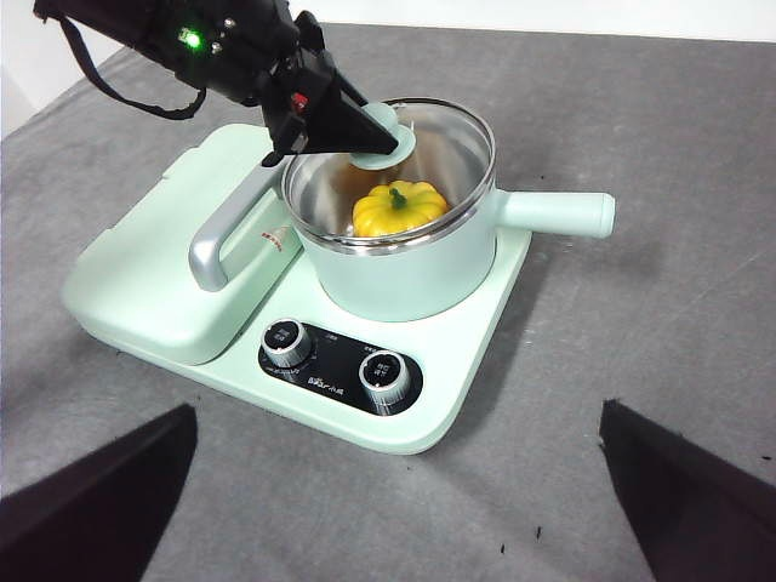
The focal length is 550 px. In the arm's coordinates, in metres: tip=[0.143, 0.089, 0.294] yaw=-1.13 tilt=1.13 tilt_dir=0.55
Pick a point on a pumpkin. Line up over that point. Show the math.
Pumpkin: pixel (399, 210)
Spot straight below the gripper: below the image
Gap right in the image ~ -0.035 m
Gap up in the image ~ 0.272 m
Image right, in the arm's axes = (cos(yaw), sin(yaw)) = (cos(-1.13), sin(-1.13)) = (0.427, -0.904)
Image up, in the arm's axes = (-sin(yaw), cos(yaw)) = (0.904, 0.427)
Move = gap right * image right + gap up * image up = -0.035 * (0.427, -0.904) + 0.272 * (0.904, 0.427) = (0.231, 0.148) m
Goal = tip + move = (0.143, 0.089) + (0.231, 0.148) = (0.374, 0.237) m
Length of the move = sqrt(0.231**2 + 0.148**2) = 0.274 m
Already lined up (within 0.02 m)? 0.274 >= 0.02, so no
